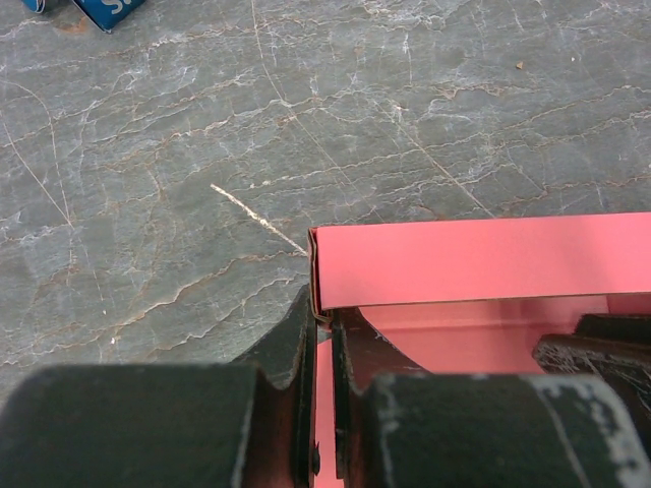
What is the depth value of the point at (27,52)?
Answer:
The point at (27,52) sits about 227mm away.
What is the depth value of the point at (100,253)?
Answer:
The point at (100,253) sits about 195mm away.
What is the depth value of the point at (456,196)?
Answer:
The point at (456,196) sits about 193mm away.
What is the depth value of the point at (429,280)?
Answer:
The point at (429,280) sits about 102mm away.
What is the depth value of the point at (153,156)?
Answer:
The point at (153,156) sits about 207mm away.
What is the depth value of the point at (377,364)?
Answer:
The point at (377,364) sits about 79mm away.
